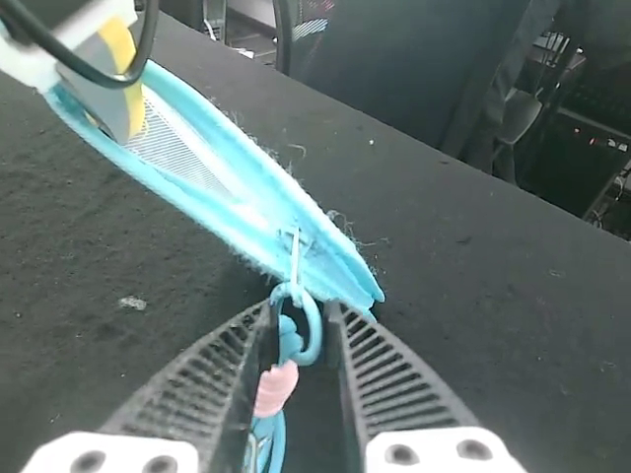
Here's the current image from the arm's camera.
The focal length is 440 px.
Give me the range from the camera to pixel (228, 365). ~10.3 centimeters
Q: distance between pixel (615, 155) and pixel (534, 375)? ~121.3 centimeters
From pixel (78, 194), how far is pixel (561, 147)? ~132.7 centimeters
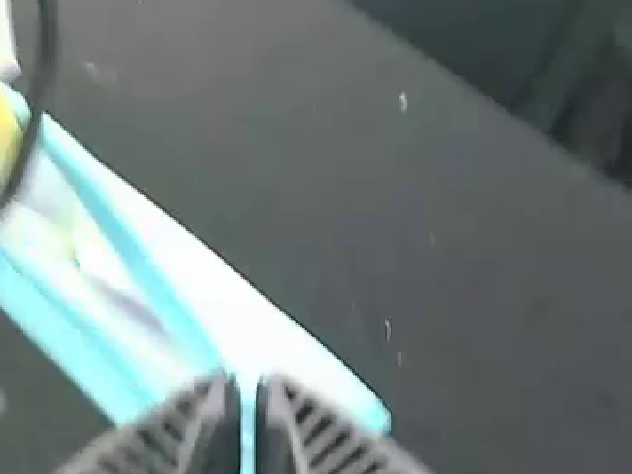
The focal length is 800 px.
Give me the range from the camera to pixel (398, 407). ~34.9 centimeters
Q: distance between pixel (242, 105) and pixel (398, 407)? ~20.9 centimeters
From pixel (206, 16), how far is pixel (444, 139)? ~17.3 centimeters
